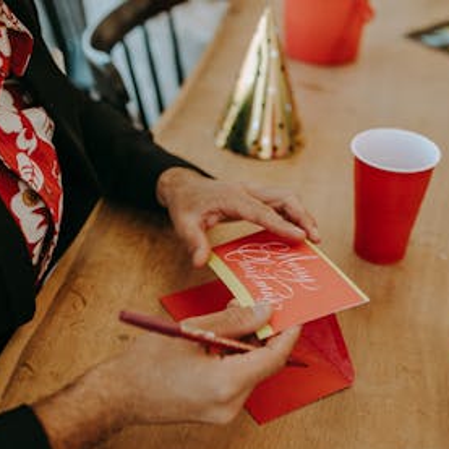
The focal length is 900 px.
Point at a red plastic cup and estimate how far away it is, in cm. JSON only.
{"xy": [389, 190], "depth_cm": 85.3}
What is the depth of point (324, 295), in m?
0.784
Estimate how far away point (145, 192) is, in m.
0.977
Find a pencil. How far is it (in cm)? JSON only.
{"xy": [190, 333], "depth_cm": 70.0}
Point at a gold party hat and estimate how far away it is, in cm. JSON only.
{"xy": [261, 101], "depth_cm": 108.1}
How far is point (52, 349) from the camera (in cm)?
82.5
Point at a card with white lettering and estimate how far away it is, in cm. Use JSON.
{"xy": [284, 279], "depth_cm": 80.0}
